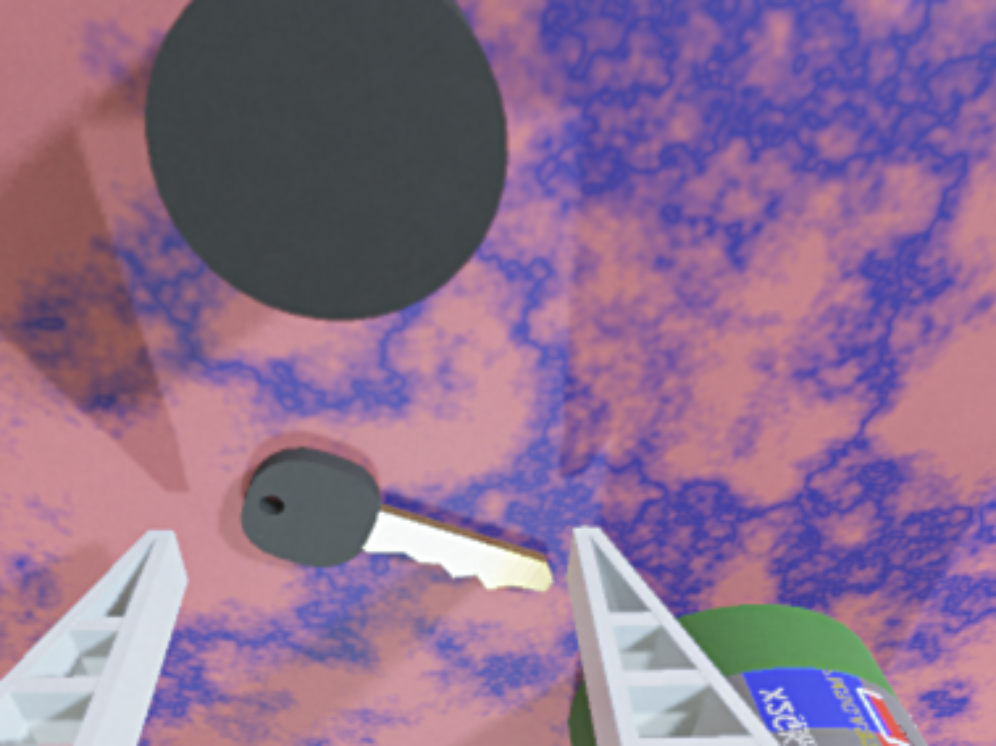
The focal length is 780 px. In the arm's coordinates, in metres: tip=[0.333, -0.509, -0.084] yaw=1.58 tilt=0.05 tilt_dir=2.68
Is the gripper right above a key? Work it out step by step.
Key: pixel (356, 518)
Where the gripper would land: (377, 519)
Gap right in the picture ≈ -0.003 m
Gap up in the picture ≈ 0.000 m
Picture right, in the arm's axes = (cos(yaw), sin(yaw)) = (cos(1.58), sin(1.58)) = (-0.009, 1.000)
Picture up, in the arm's axes = (-sin(yaw), cos(yaw)) = (-1.000, -0.009)
Move = gap right · picture right + gap up · picture up = -0.003 · (-0.009, 1.000) + 0.000 · (-1.000, -0.009) = (0.000, -0.003) m
Goal = tip + move = (0.333, -0.509) + (0.000, -0.003) = (0.333, -0.512) m
Distance to move = √(0.000² + (-0.003)²) = 0.003 m
Lined up (within 0.02 m)? 0.003 < 0.02, so yes
